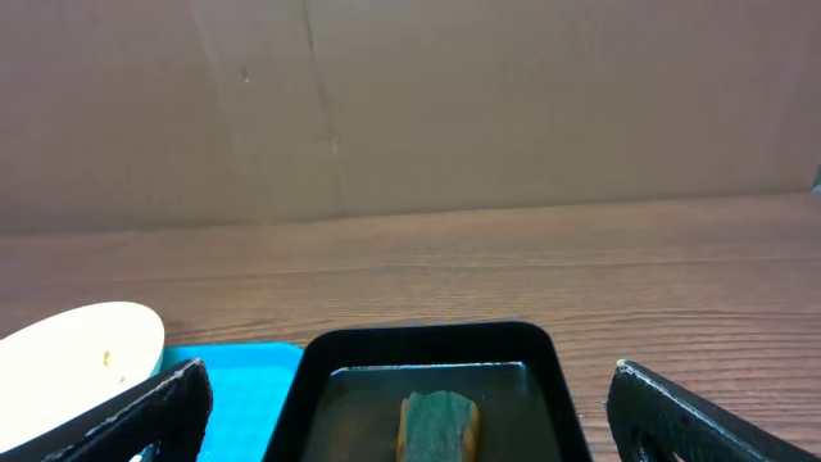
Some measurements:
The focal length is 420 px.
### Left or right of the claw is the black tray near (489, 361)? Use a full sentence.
Aligning the TCP with the black tray near (489, 361) requires a shift to the right.

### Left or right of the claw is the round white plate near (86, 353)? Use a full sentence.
Aligning the TCP with the round white plate near (86, 353) requires a shift to the left.

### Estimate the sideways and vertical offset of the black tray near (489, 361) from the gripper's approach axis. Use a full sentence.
To center the black tray near (489, 361) on the tool axis, the gripper moves 6.6 centimeters right and 16.7 centimeters down.

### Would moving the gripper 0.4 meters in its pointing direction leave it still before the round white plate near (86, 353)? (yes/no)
no

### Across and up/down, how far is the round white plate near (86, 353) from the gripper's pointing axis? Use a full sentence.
The alignment correction needed for the round white plate near (86, 353) in the tool frame is 30.1 centimeters left and 19.4 centimeters down.

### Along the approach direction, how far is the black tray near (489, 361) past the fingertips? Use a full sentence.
The approach depth from the fingertips to the black tray near (489, 361) is about 19.2 centimeters.

